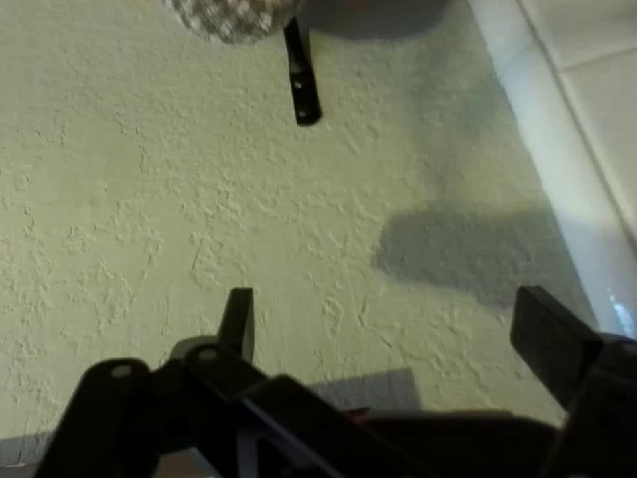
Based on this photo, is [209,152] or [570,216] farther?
[209,152]

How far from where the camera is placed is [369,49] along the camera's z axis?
0.276 meters

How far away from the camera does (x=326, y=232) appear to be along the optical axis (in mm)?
239

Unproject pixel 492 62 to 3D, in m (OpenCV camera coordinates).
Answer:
(0.087, -0.089, 0.251)

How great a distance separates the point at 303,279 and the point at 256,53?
0.153 meters

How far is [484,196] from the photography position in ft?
0.740

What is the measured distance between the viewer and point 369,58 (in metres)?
0.274

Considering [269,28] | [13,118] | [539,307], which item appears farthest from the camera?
[13,118]

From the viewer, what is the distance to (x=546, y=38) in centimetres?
22.9

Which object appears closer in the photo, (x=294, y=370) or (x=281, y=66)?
(x=294, y=370)

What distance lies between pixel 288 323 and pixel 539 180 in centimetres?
12.9

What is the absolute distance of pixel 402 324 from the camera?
0.213 meters

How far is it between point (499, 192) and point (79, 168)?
248mm

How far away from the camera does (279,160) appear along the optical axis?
26.4cm

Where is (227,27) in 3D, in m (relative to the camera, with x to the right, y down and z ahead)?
(-0.032, -0.075, 0.171)

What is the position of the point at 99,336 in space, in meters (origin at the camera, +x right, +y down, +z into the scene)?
(-0.116, 0.052, 0.252)

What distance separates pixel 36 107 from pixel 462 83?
11.35 inches

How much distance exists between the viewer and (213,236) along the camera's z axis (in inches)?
10.09

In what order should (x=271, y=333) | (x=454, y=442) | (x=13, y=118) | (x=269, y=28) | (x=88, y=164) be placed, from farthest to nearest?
(x=13, y=118) > (x=88, y=164) > (x=271, y=333) > (x=269, y=28) > (x=454, y=442)

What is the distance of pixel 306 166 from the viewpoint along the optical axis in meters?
0.257

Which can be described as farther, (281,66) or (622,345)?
(281,66)

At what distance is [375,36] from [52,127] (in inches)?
8.78

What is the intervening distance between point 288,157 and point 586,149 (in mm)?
138
